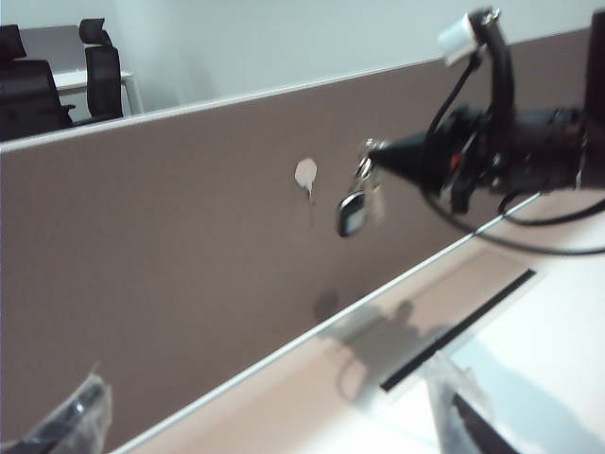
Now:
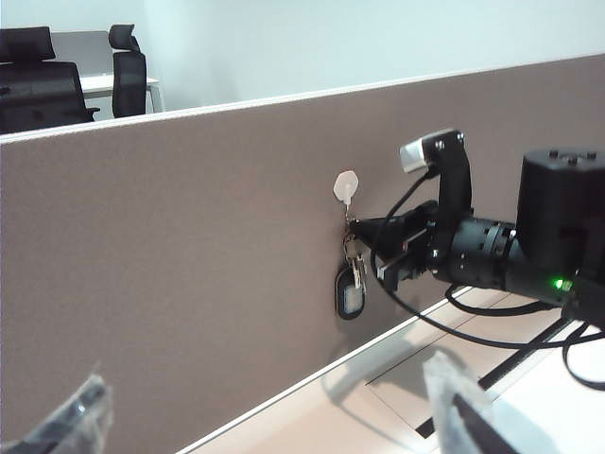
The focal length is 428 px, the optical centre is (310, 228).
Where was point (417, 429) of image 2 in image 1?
[383, 384]
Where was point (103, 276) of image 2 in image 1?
[93, 264]
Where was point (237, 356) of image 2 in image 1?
[218, 330]
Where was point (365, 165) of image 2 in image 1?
[323, 154]
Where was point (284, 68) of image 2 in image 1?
[257, 58]
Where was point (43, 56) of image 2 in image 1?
[14, 55]
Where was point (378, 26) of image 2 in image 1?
[346, 14]
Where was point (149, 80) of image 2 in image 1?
[124, 74]
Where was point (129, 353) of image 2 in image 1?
[120, 330]
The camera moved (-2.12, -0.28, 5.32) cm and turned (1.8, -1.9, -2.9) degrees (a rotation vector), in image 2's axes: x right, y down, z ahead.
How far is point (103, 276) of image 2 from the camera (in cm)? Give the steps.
Same point in image 1: (93, 264)
Lens distortion: small
Without the rotation = (93, 264) rotated by (-1.8, 1.9, 2.9) degrees = (108, 266)
Disparity in y = 266 - 276 = -10 px
Pixels from centre = 266 - 228 = 38 px
Depth = (focal length * move down - pixels from centre * move ahead) / disparity = (428 * (-0.28) - 38 * 5.32) / (-10) = (-119.84 - 202.16) / (-10) = -322 / (-10) = 32.2 cm
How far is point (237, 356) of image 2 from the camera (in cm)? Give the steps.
Same point in image 1: (218, 330)
Lens distortion: small
Without the rotation = (218, 330) rotated by (-1.8, 1.9, 2.9) degrees = (227, 339)
Disparity in y = 339 - 356 = -17 px
Pixels from centre = 339 - 228 = 111 px
Depth = (focal length * move down - pixels from centre * move ahead) / disparity = (428 * (-0.28) - 111 * 5.32) / (-17) = (-119.84 - 590.52) / (-17) = -710.36 / (-17) = 41.8 cm
